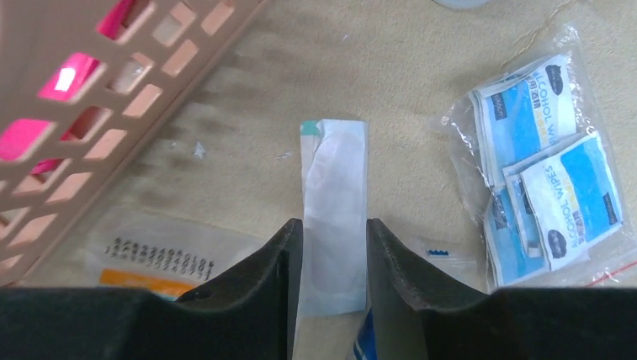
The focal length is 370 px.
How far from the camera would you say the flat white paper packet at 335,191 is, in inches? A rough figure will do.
About 6in.
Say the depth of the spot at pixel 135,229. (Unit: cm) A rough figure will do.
About 16cm.
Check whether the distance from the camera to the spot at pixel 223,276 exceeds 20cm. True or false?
False.
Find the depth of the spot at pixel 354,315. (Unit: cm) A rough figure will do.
About 17cm.
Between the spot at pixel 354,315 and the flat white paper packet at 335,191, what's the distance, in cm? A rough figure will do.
About 6cm.
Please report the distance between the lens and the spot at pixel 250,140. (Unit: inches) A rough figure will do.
About 6in.
